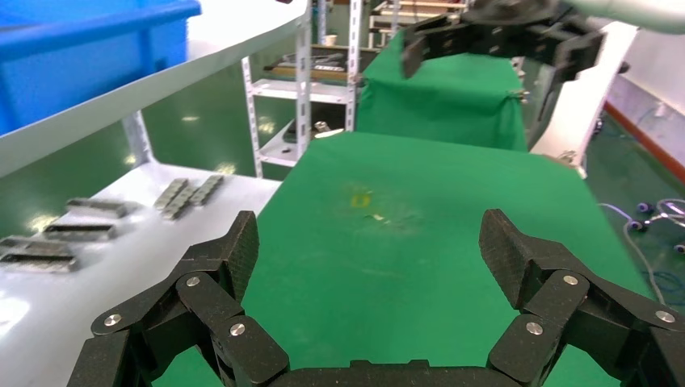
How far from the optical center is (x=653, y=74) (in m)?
2.245

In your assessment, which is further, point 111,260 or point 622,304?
point 111,260

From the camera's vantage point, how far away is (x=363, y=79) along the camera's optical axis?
121.2cm

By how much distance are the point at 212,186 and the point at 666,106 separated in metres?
2.693

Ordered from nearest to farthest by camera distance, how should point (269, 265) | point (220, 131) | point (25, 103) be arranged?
point (25, 103) < point (269, 265) < point (220, 131)

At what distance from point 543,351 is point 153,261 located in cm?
63.0

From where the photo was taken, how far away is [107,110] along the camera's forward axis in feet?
0.904

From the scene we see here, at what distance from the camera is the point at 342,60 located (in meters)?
1.455

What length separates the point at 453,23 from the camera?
29.6cm

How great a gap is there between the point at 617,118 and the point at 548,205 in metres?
2.577

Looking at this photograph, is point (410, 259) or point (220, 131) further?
point (220, 131)

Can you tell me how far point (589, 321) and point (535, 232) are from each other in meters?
0.521

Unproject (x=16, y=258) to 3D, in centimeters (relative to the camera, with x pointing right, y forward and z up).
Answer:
(-50.8, 54.1, -9.4)

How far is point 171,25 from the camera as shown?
1.032 feet

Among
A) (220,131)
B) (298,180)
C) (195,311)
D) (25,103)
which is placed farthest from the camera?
(220,131)

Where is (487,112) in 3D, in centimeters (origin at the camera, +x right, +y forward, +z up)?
(47.5, 115.4, 28.2)

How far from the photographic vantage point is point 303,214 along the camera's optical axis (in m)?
0.576

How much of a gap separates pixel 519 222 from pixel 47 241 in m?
0.778

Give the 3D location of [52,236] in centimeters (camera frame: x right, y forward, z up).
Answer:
(-48.9, 58.7, -6.6)

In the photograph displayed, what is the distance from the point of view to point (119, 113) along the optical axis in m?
0.286

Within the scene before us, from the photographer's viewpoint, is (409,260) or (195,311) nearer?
(195,311)

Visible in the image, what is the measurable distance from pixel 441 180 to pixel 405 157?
0.100 meters

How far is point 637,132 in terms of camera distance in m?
2.334
